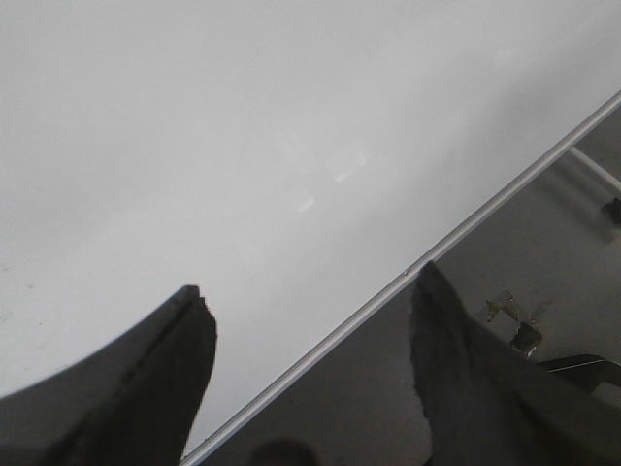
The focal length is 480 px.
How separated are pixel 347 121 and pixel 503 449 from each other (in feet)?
1.067

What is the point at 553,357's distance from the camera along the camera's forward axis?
100.9 cm

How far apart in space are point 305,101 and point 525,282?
906 mm

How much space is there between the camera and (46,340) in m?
0.327

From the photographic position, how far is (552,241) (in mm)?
1110

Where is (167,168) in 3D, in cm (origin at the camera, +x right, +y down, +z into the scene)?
(-9.6, -3.0, 32.1)

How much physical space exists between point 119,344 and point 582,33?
51.1 cm

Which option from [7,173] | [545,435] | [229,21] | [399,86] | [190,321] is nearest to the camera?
[545,435]

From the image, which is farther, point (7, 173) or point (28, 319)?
point (28, 319)

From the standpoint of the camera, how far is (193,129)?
0.320 m

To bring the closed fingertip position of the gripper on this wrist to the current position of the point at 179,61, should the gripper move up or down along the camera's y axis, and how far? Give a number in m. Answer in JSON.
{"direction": "up", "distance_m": 0.127}

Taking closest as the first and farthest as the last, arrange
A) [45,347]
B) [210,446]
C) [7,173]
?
[7,173]
[45,347]
[210,446]

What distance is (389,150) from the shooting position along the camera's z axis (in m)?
0.406

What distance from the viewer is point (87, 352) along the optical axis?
34.5 cm

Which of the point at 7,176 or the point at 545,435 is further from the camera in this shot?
the point at 7,176

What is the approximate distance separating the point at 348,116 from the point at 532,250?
2.916ft

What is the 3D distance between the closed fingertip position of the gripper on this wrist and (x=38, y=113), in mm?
238

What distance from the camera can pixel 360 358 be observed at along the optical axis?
1047 millimetres

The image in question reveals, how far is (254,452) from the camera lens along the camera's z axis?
3.250 ft

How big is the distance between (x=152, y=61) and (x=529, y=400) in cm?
28.3

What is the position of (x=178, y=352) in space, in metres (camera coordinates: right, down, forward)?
(-0.025, 0.027, 0.092)

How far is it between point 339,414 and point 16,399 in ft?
3.376

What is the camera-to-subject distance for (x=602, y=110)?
514 mm

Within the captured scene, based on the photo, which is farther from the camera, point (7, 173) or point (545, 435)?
point (7, 173)

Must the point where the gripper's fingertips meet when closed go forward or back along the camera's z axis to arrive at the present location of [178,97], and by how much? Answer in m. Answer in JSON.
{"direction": "forward", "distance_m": 0.191}

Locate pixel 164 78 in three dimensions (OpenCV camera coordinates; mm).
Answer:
(-91, -84, 298)

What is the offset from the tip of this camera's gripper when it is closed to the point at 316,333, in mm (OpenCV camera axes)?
(6, 79, 329)
